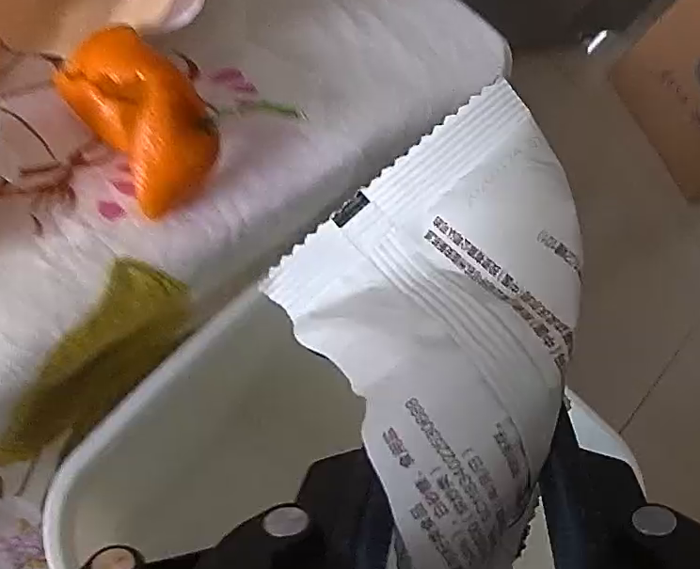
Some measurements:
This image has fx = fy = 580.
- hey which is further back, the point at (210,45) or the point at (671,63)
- the point at (671,63)
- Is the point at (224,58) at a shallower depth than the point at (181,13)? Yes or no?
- no
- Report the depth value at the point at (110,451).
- about 19.6 cm
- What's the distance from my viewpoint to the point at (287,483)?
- about 44.7 cm
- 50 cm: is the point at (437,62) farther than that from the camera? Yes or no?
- no
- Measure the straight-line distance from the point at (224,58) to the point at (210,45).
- about 1.0 cm
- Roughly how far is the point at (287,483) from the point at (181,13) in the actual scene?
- about 36.0 cm
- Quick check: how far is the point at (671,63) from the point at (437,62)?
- about 83.6 cm
